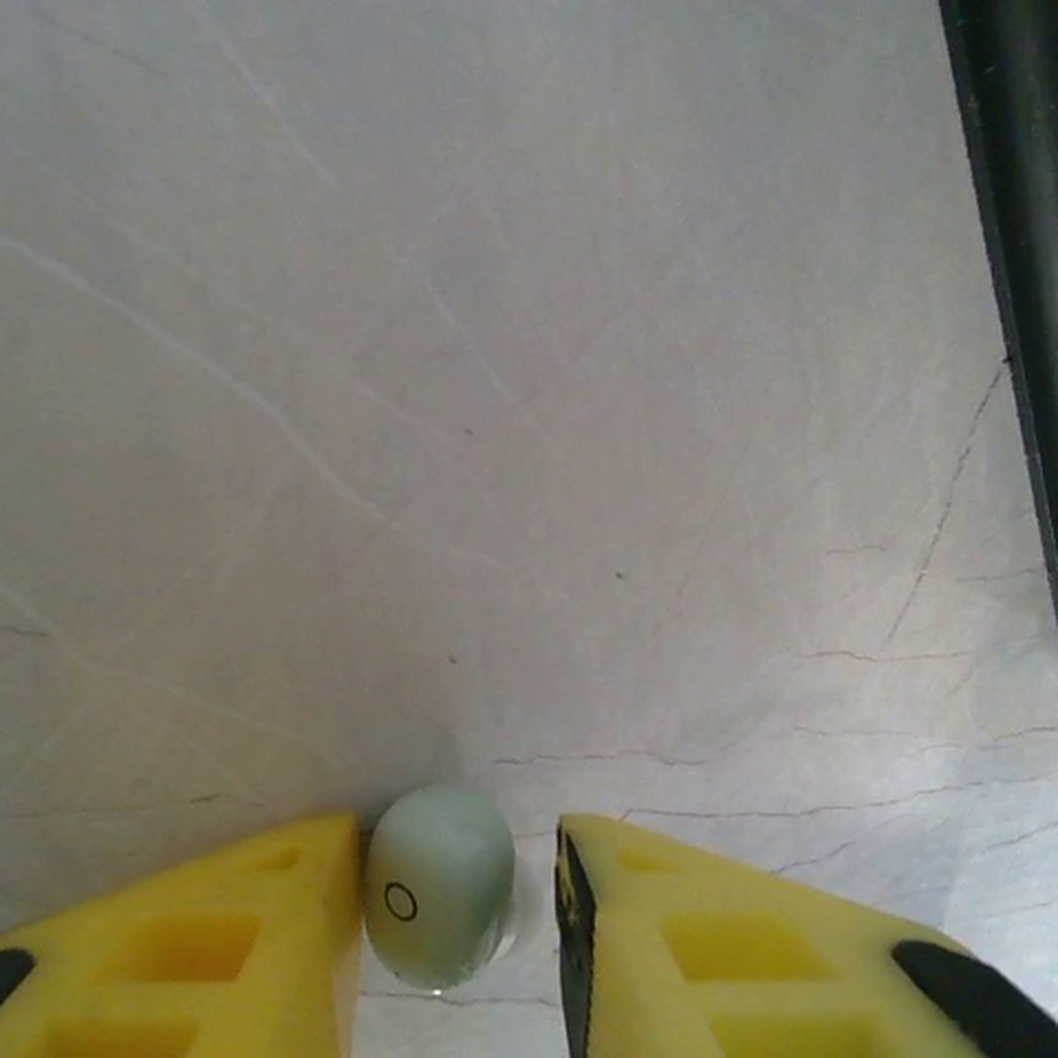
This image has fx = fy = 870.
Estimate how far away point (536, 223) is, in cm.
8.2
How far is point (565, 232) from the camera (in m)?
0.084
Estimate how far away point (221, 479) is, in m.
0.075
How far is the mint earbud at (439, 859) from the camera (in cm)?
8.9
